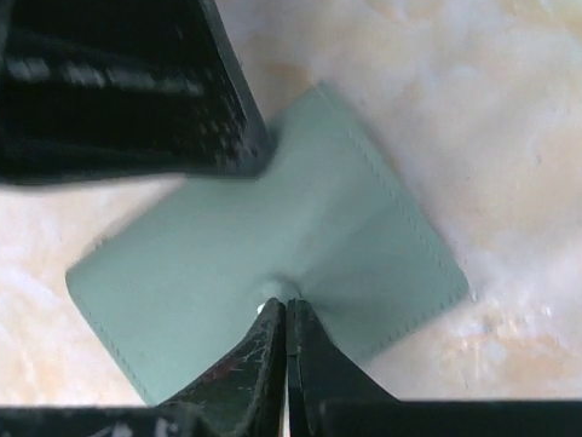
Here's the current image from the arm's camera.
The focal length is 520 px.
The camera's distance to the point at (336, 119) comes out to 15.8 cm.
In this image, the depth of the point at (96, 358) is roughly 18.6 cm.
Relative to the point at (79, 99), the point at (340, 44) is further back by 5.5 cm.
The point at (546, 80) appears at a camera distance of 15.2 cm.
